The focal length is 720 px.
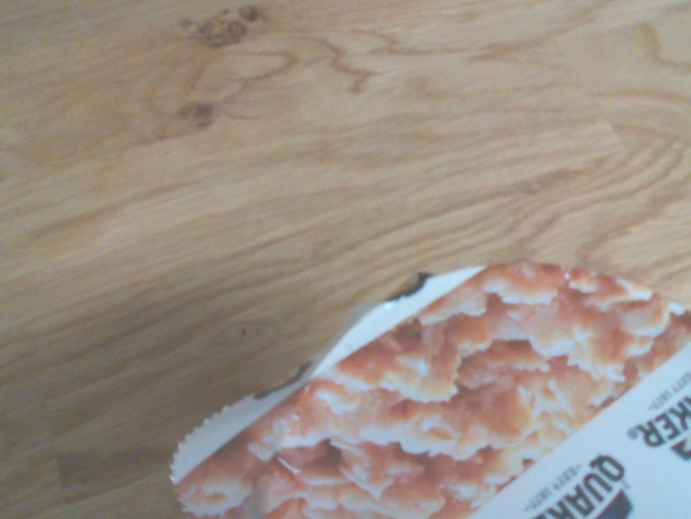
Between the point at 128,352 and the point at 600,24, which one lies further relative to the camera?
the point at 600,24

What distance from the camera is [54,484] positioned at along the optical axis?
0.626 feet

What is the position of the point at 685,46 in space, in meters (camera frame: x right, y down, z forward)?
(0.135, -0.085, 0.290)

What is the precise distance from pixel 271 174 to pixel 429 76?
0.07 m

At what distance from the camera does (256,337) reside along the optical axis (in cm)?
21.5

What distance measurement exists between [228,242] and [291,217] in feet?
0.07

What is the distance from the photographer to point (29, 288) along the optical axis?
21.6 centimetres

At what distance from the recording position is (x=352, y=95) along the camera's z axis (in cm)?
26.4

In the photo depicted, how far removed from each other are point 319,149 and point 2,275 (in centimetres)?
10.7

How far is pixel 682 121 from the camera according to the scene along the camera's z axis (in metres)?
0.27

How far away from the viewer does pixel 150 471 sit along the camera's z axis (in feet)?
0.64

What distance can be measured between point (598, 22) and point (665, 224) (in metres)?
0.10

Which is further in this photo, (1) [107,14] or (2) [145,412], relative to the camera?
(1) [107,14]

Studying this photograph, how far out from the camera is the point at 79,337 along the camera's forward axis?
0.690 feet

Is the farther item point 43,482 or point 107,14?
point 107,14

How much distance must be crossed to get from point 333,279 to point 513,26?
136 millimetres

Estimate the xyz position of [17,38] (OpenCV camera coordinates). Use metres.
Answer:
(-0.118, -0.079, 0.263)

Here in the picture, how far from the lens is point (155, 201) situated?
0.23 meters

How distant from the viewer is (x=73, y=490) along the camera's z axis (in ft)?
0.63

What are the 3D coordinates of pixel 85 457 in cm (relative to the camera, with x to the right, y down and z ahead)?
(-6.9, 5.2, 19.5)

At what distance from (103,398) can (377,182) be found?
0.11 metres
